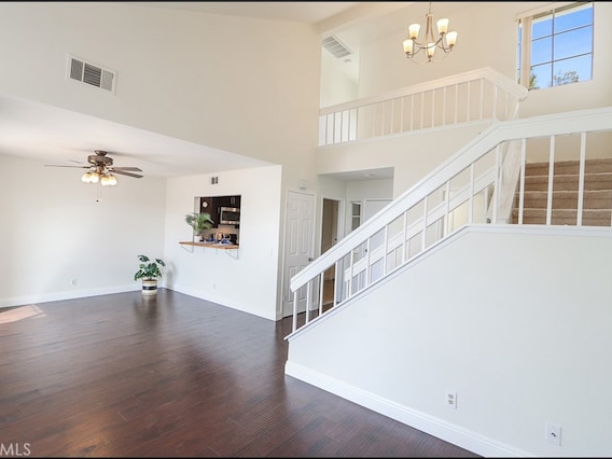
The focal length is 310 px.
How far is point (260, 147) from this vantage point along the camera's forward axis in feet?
15.8

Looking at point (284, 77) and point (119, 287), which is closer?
point (284, 77)

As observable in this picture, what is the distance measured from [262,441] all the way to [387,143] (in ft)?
14.3

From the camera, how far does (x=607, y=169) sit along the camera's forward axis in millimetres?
3519

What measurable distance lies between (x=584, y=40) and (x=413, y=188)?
4.79 m

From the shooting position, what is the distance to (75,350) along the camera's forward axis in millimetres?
3642

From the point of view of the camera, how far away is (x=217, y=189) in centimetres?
614

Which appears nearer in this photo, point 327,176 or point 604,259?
point 604,259

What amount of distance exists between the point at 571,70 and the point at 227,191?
19.9ft

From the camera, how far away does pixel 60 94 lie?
2817mm

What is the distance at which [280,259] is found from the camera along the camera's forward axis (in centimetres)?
519

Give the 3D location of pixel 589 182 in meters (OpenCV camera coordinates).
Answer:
(3.10, -0.51, 3.34)

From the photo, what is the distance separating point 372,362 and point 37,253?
6.09 m

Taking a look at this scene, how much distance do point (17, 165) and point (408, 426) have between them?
6741mm

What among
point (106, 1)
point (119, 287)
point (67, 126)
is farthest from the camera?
point (119, 287)

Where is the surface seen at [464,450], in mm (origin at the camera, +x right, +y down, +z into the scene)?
(1123, 1565, 2165)

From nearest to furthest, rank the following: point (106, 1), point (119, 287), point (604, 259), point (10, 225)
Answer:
point (106, 1) → point (604, 259) → point (10, 225) → point (119, 287)

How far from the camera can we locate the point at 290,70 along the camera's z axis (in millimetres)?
5179

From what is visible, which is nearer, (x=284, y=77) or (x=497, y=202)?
(x=497, y=202)

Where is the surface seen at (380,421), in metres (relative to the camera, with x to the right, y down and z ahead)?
(0.60, 1.55, 2.46)

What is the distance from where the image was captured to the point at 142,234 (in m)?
6.94

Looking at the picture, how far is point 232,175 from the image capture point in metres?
5.84

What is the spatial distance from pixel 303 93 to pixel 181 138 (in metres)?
2.63
